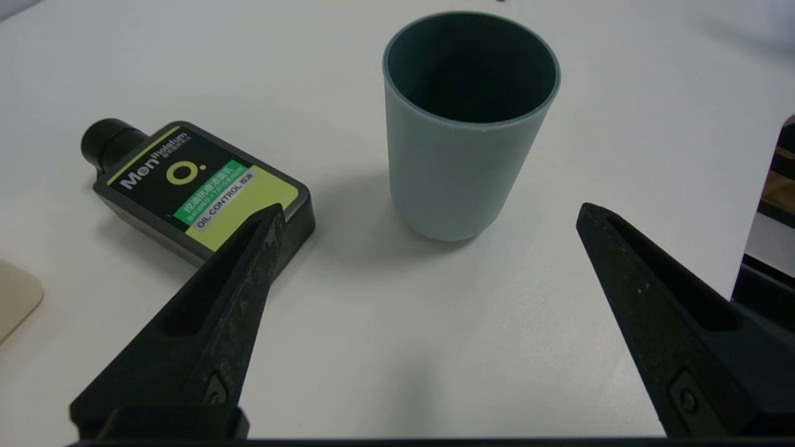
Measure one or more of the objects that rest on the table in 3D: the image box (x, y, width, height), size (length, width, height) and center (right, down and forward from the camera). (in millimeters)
- grayish green cup: [383, 12, 177, 229]; [77, 70, 107]; [30, -40, 210] mm

